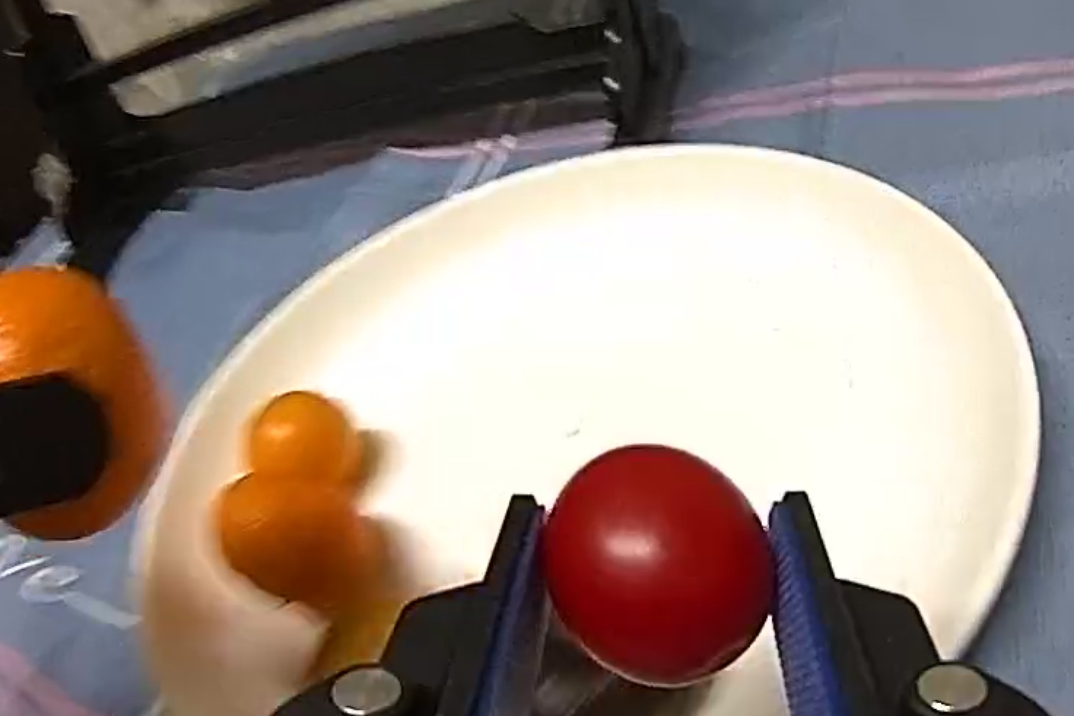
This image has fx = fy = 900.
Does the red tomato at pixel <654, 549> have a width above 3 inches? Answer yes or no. No.
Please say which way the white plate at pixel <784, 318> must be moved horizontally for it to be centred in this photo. Left.
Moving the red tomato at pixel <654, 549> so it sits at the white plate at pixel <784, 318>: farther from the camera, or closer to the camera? Farther.
